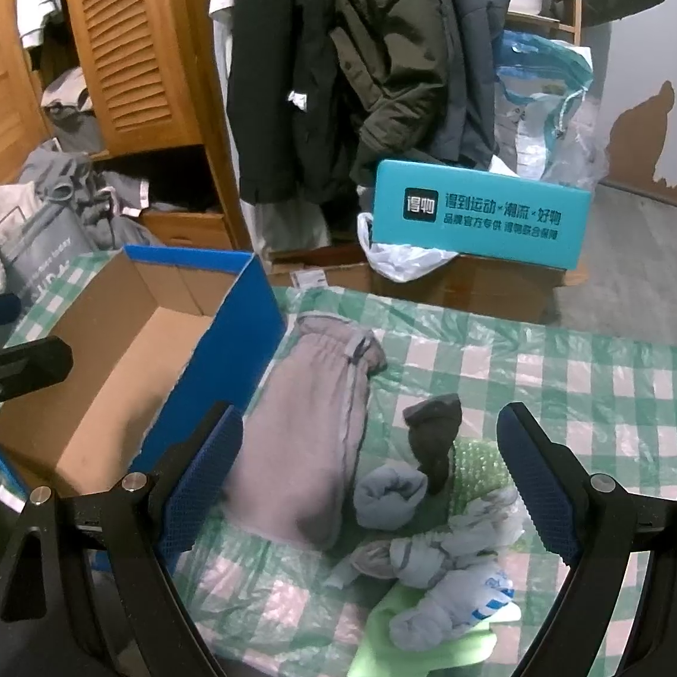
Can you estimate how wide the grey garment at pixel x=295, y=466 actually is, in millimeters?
97 millimeters
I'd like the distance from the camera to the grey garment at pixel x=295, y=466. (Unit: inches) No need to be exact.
11 inches
